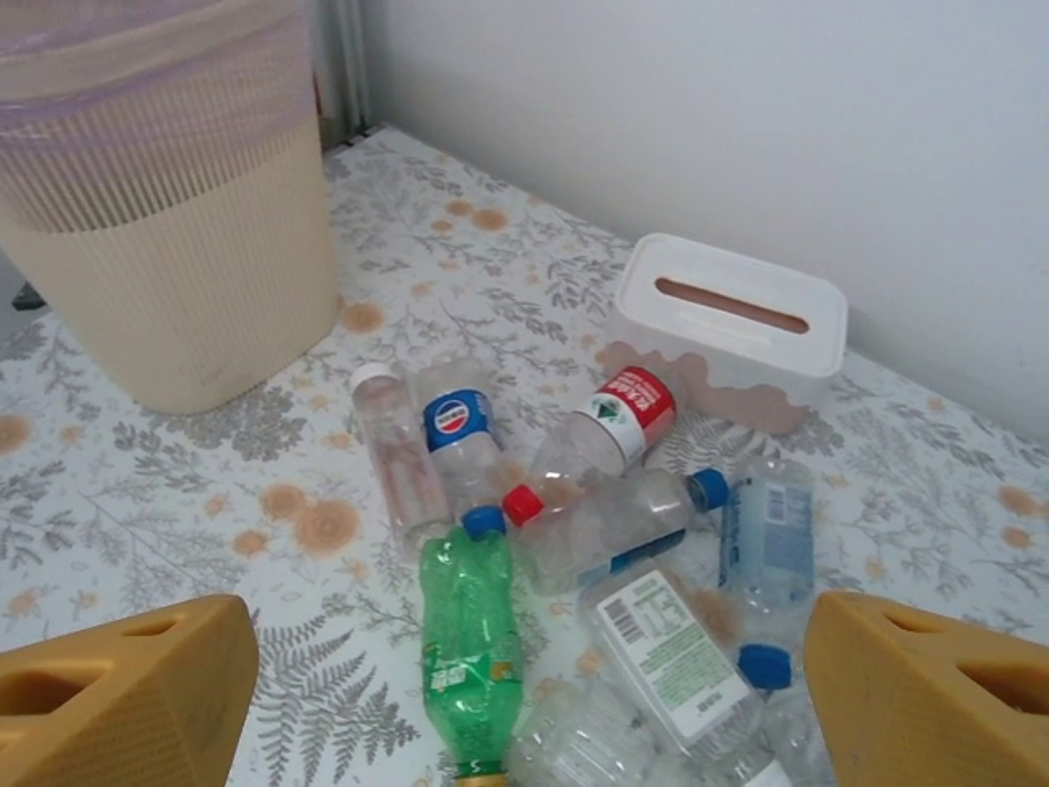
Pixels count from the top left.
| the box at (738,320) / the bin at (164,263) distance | 43 centimetres |
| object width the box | 18 centimetres |
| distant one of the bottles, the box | the box |
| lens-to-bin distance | 43 centimetres |
